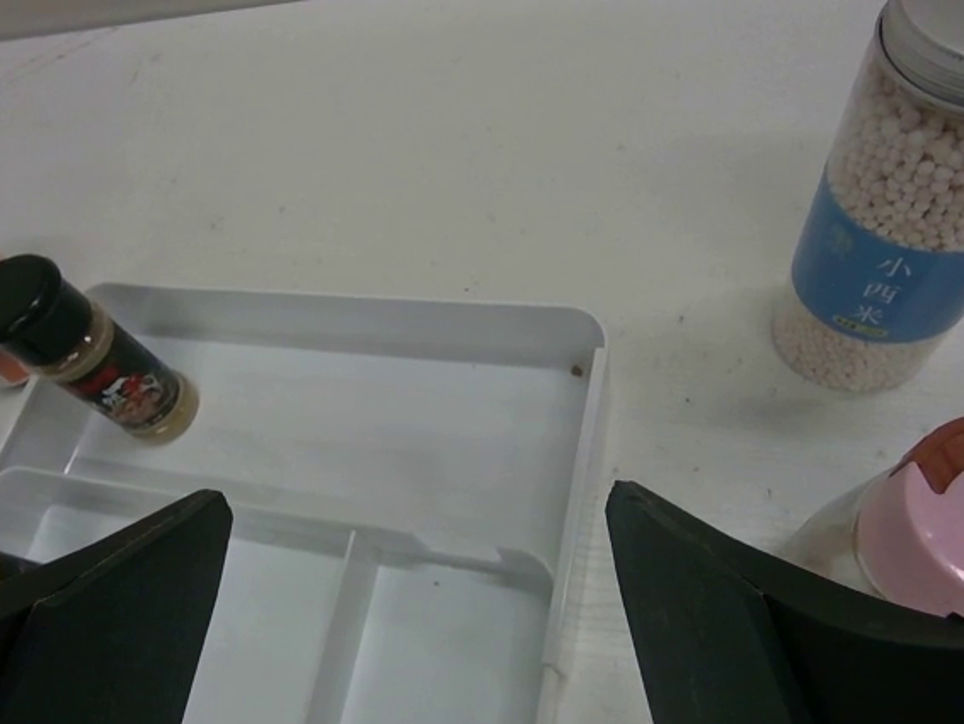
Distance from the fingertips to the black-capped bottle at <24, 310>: 18.7 centimetres.
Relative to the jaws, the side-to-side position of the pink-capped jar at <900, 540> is 10.9 centimetres right.
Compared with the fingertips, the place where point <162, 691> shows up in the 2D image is lower.
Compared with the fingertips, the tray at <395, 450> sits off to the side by 1.4 centimetres left.
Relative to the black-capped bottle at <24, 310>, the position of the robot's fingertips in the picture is lower.
